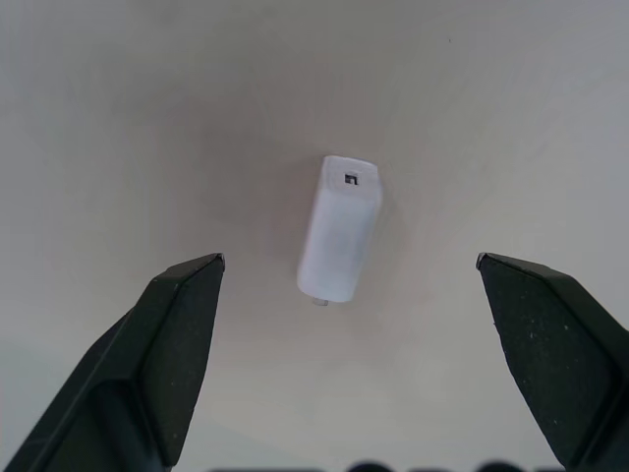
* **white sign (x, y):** Not in view.
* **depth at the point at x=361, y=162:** 152 millimeters.
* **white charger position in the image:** x=340, y=228
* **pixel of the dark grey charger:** No dark grey charger visible.
